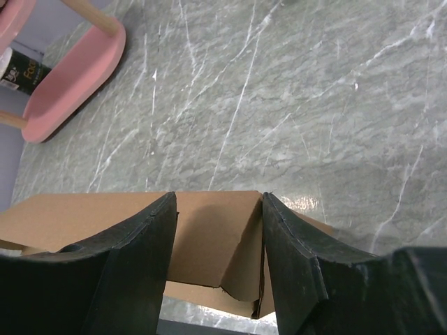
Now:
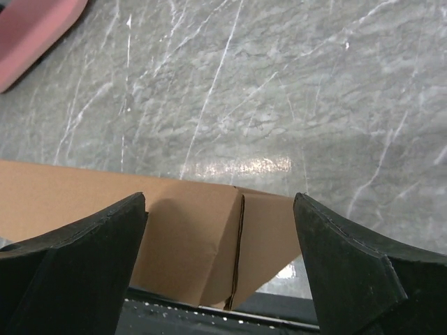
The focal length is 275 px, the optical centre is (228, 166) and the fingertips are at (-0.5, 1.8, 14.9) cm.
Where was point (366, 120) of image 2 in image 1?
[381, 155]
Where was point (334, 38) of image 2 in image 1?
[343, 80]
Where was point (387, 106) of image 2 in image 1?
[401, 141]
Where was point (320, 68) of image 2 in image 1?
[331, 108]
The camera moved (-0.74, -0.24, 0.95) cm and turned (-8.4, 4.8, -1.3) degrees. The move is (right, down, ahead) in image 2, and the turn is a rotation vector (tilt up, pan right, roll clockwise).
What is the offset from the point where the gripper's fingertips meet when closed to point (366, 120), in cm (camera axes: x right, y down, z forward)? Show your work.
Same point in image 1: (381, 155)
Lens distortion: small
With the camera's turn undone = (381, 155) rotated by (8.4, -4.8, 1.3) degrees = (355, 119)
Disparity in x = 355 - 366 = -11 px
Pixels from centre = 355 - 228 = 127 px
Depth = (focal length × move right - pixels from centre × move ahead) / disparity = (275 × (-0.74) - 127 × 0.95) / (-11) = (-203.5 - 120.65) / (-11) = -324.15 / (-11) = 29.5 cm
Right of the camera = (x - centre x) × depth / focal length = (366 - 228) × 29.5 / 275 = 14.8 cm
Down from the camera = (y - centre y) × depth / focal length = (120 - 166) × 29.5 / 275 = -4.9 cm
From the fingertips = (right, down, depth) - fingertips = (14.8, -4.9, 29.5) - (-0.5, 1.8, 14.9) = (15.3, -6.7, 14.6) cm
Between the fingers? no
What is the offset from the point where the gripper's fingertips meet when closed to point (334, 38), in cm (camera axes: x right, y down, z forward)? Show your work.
Same point in image 1: (343, 80)
Lens distortion: small
With the camera's turn undone = (343, 80) rotated by (8.4, -4.8, 1.3) degrees = (325, 39)
Disparity in x = 325 - 334 = -9 px, too small to triangulate
Depth ≈ 31.7 cm
Right of the camera = (x - centre x) × depth / focal length = (334 - 228) × 31.7 / 275 = 12.2 cm
Down from the camera = (y - centre y) × depth / focal length = (38 - 166) × 31.7 / 275 = -14.8 cm
From the fingertips = (right, down, depth) - fingertips = (12.2, -14.8, 31.7) - (-0.5, 1.8, 14.9) = (12.7, -16.6, 16.8) cm
Between the fingers? no
